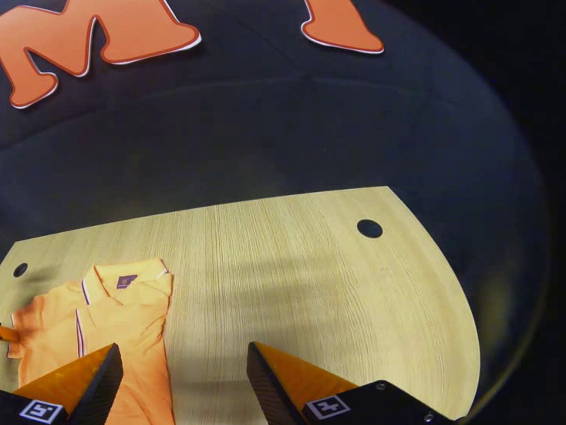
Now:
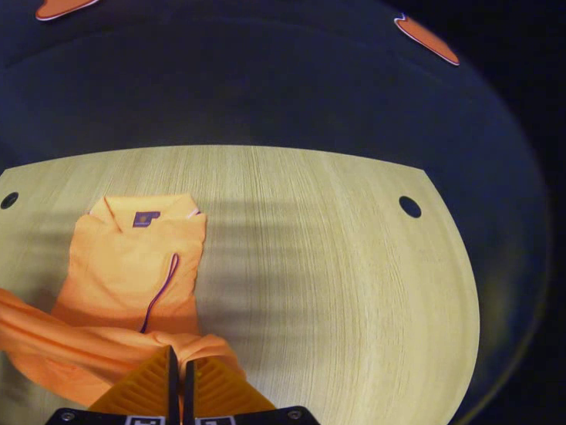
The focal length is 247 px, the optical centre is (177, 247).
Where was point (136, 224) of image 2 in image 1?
[119, 286]
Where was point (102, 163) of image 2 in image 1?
[94, 236]
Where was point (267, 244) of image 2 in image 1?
[223, 291]
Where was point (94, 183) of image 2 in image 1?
[88, 254]
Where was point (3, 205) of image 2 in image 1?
[15, 274]
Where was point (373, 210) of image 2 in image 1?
[327, 242]
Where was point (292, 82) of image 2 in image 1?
[227, 142]
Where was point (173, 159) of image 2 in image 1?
[149, 227]
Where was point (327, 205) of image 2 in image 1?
[280, 247]
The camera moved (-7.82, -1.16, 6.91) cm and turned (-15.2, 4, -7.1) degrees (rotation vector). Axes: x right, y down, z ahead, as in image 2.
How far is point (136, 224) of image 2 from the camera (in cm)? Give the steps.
Same point in image 1: (119, 286)
Lens distortion: too large to triangulate
Estimated depth ≈ 37.6 cm
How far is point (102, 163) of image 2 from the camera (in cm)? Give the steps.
Same point in image 1: (94, 236)
Lens distortion: too large to triangulate
Estimated depth ≈ 49.0 cm
